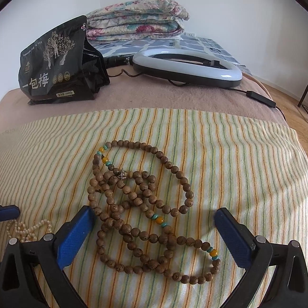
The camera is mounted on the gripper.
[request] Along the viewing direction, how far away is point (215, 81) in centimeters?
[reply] Point (215, 81) appears at a camera distance of 21.1 cm.
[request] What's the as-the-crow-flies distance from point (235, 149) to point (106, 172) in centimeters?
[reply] Taking depth into account, point (235, 149) and point (106, 172) are 12.7 cm apart.
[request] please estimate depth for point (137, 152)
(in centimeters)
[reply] Along the camera's viewing axis, point (137, 152) is 13.8 cm out.
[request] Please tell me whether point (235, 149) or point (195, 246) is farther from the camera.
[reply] Of point (235, 149) and point (195, 246), the camera is farther from point (235, 149).
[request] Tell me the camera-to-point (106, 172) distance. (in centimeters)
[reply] Point (106, 172) has a depth from the camera of 11.4 cm.
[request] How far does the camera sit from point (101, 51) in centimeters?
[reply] Along the camera's viewing axis, point (101, 51) is 53.8 cm out.
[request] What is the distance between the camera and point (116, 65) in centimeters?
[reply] The z-distance from the camera to point (116, 65) is 31.4 cm.
